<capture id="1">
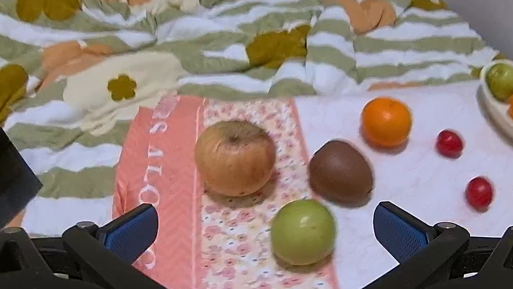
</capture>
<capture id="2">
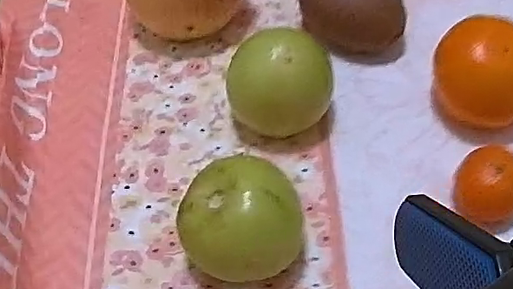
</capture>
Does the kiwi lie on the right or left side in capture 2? right
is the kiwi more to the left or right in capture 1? right
